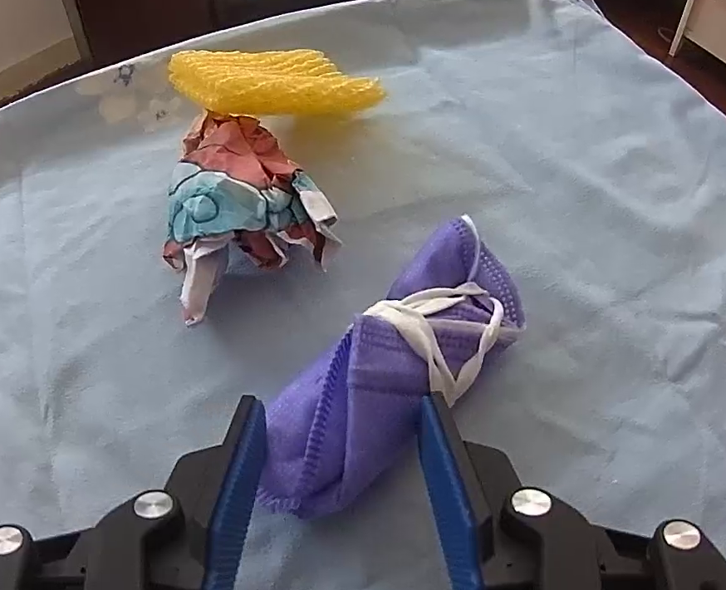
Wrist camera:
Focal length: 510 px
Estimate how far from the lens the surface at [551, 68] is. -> about 249 mm
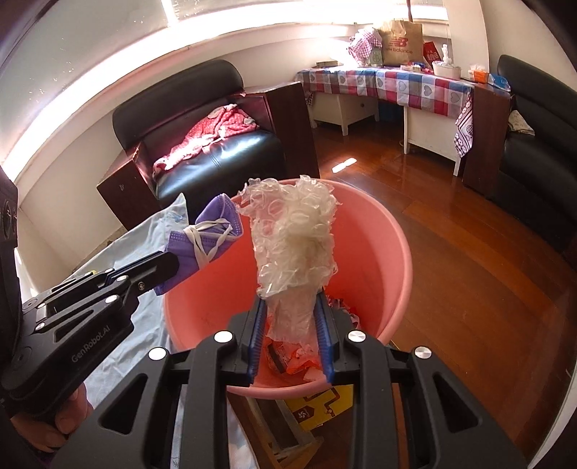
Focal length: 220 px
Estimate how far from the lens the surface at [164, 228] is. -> about 314 mm
